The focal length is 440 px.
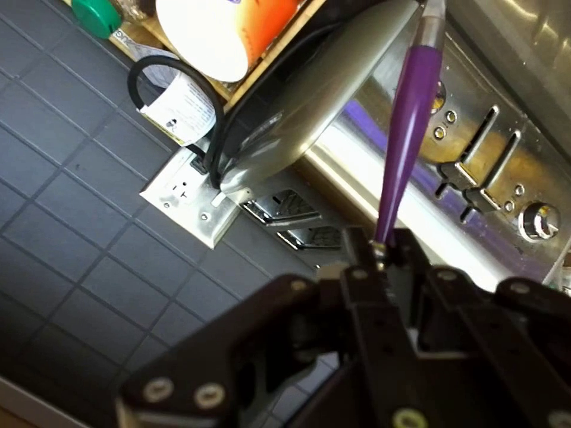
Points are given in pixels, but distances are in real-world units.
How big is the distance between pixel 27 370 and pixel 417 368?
21.06 inches

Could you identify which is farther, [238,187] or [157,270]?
[157,270]

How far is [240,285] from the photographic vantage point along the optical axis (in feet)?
1.937

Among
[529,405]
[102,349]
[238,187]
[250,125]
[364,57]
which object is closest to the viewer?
[529,405]

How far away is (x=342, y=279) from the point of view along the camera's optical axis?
0.412ft

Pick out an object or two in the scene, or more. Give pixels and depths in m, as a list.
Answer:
- metal outlet plate [191,199]: 0.568 m

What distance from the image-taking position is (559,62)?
1.206ft

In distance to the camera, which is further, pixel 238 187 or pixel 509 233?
pixel 238 187

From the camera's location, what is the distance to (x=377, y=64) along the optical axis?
1.116 feet

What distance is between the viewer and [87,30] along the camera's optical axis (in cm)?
53.6

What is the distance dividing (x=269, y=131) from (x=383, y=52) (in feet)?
0.427

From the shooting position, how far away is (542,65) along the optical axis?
37.9 cm

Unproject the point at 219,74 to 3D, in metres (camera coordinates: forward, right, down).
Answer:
(0.330, -0.050, -0.105)

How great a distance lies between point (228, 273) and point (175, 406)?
507 millimetres

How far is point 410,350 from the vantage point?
87mm

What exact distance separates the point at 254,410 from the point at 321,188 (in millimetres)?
272

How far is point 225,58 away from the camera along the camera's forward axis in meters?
0.309

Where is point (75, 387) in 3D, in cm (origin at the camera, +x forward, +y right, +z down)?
(51.1, -24.1, 20.0)
